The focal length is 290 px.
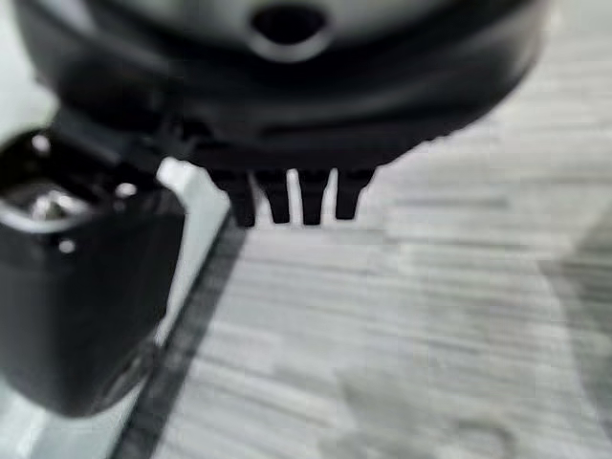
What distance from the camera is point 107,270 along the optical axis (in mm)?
102

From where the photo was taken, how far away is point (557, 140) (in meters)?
0.68

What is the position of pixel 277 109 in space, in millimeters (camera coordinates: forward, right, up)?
(47, -4, 21)

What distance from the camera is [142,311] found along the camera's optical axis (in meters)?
0.12

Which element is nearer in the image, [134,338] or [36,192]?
[36,192]

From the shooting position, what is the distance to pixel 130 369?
0.14 meters

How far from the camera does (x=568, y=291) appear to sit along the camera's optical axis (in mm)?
516

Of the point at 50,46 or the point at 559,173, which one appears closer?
the point at 50,46

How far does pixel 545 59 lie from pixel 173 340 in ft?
4.18

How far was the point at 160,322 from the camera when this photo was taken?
0.14m

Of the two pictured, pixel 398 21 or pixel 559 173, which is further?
pixel 559 173

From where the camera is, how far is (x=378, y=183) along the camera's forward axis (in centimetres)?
79.0

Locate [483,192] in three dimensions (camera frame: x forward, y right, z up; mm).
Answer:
(672, 414, 108)

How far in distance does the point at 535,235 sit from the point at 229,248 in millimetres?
747

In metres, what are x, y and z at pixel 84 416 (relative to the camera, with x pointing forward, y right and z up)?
(0.130, -0.100, -0.080)

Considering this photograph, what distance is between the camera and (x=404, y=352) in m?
0.55

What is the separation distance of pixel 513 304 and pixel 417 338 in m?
0.18

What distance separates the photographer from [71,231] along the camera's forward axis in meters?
0.09

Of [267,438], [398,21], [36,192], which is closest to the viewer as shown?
[398,21]

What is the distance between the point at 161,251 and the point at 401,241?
62.4cm

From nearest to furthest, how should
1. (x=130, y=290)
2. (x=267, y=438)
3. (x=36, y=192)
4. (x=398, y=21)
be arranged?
(x=398, y=21) → (x=36, y=192) → (x=130, y=290) → (x=267, y=438)

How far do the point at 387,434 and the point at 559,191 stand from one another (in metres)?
0.61

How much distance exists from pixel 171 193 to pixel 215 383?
0.66 metres
